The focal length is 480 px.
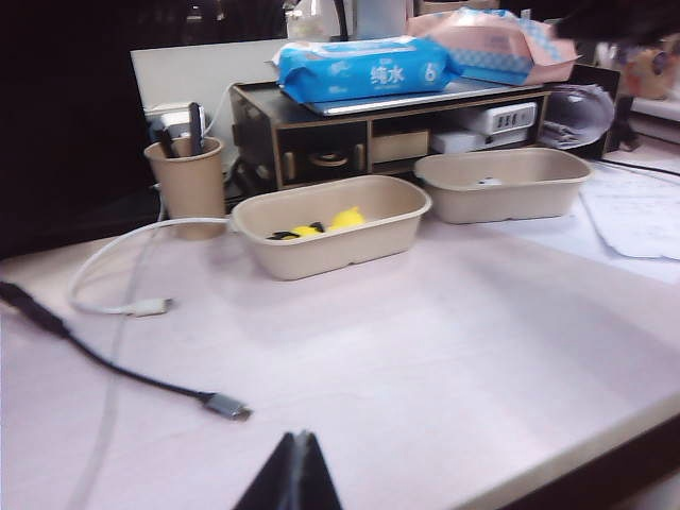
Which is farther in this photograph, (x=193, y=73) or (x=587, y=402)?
(x=193, y=73)

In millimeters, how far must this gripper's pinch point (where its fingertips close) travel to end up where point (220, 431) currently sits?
218

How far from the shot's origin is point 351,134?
51.6cm

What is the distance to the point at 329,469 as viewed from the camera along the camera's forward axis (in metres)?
0.267

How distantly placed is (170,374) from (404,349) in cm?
16.5

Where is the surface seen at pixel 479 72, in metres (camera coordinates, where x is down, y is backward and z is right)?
(-0.232, -0.612, 0.165)

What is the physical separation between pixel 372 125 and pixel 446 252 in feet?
0.536

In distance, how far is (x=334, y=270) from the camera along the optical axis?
0.449 metres

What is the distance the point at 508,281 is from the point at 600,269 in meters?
0.088

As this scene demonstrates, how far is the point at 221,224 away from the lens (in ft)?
1.704

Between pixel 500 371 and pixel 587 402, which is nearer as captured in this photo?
pixel 587 402

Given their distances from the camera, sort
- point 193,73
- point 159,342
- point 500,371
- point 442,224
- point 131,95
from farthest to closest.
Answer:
point 193,73 → point 442,224 → point 131,95 → point 159,342 → point 500,371

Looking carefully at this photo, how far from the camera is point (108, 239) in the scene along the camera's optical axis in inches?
20.50

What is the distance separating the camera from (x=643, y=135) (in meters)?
0.784

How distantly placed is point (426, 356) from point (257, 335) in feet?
0.422

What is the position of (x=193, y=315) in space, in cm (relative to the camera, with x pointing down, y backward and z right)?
(4.8, -39.5, -12.7)

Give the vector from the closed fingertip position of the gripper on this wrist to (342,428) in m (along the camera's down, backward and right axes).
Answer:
(0.066, -0.195, 0.005)

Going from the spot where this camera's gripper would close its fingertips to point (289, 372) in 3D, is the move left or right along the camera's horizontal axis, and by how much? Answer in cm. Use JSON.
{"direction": "left", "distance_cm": 3.2}

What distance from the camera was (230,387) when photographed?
32.3cm

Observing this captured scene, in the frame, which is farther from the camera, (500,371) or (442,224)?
(442,224)

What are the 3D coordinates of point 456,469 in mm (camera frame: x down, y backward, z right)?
(116, -264, 58)

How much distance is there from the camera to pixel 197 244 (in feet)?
1.653

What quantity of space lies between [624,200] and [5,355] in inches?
24.65

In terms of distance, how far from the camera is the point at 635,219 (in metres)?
0.521

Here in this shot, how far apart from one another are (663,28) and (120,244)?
52.2 centimetres

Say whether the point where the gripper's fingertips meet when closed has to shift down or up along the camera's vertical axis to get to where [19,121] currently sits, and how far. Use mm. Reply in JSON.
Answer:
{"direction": "up", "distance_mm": 147}

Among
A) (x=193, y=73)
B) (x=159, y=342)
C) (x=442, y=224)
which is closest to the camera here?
(x=159, y=342)
